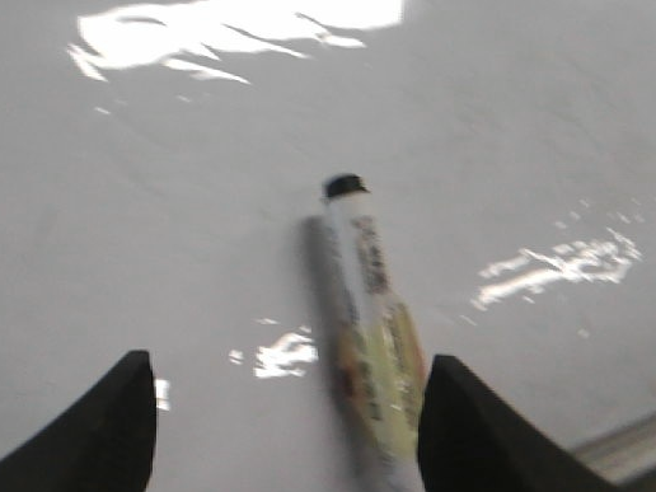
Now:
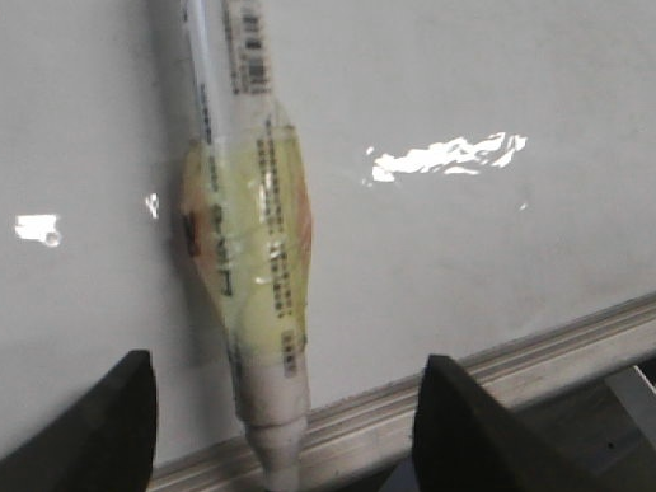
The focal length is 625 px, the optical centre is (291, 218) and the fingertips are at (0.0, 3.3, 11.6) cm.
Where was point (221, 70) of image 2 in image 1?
[359, 281]
